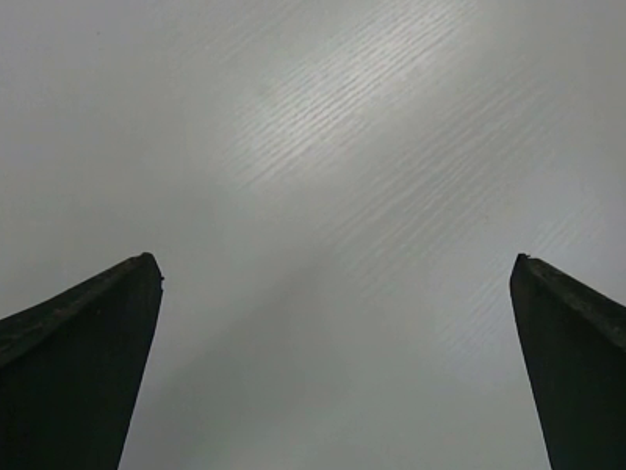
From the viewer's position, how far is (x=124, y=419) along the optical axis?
0.135 meters

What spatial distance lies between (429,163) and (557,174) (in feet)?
0.268

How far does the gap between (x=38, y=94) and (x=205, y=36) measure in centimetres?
8.8

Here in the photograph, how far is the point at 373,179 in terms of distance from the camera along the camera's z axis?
0.339 meters

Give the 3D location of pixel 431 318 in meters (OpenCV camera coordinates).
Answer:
(0.068, 0.048, 0.350)

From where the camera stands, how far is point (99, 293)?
123 mm

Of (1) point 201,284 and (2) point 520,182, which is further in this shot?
(2) point 520,182

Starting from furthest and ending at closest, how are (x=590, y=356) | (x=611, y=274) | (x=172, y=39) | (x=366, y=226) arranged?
1. (x=611, y=274)
2. (x=366, y=226)
3. (x=172, y=39)
4. (x=590, y=356)

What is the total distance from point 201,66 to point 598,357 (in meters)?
0.271

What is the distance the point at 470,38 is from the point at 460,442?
0.768ft

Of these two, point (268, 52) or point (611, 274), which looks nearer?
point (268, 52)

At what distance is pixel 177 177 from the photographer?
323 millimetres

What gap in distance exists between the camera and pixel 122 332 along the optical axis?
0.133 m

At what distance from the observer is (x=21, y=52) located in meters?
0.308

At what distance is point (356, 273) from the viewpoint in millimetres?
341

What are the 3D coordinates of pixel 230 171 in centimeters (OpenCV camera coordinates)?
(-4.3, -3.4, 32.7)

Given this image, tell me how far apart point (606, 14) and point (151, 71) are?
0.270 meters

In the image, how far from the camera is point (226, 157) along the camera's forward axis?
32.6 cm

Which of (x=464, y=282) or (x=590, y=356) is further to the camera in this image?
(x=464, y=282)

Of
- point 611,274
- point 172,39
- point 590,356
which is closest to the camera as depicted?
point 590,356

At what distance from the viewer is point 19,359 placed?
95 millimetres

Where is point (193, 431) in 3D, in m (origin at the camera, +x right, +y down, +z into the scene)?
(-0.062, 0.103, 0.334)

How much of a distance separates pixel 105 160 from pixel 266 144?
8.2cm
